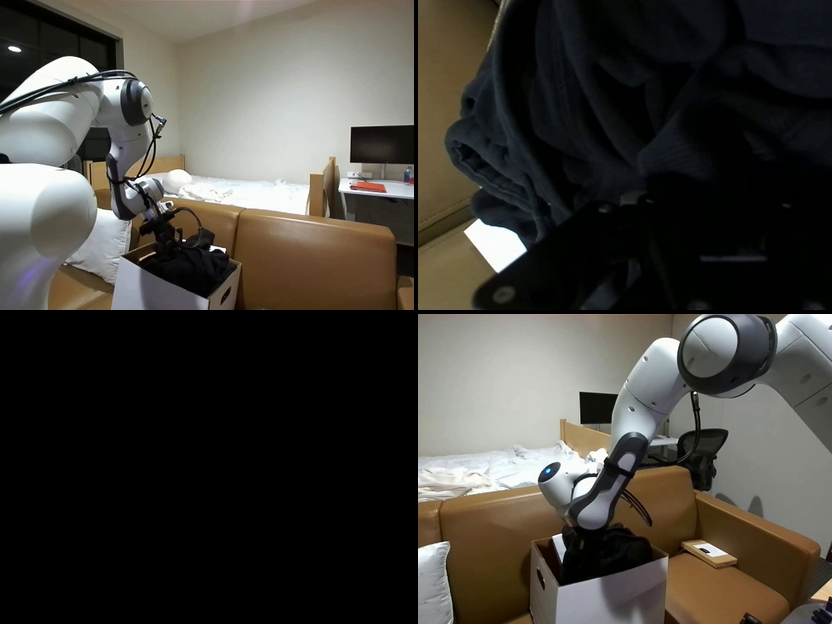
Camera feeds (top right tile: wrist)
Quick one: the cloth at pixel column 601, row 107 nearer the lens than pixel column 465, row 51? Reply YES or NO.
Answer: YES.
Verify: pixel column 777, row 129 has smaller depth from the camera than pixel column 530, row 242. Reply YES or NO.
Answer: YES.
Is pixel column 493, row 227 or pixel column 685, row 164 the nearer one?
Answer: pixel column 685, row 164
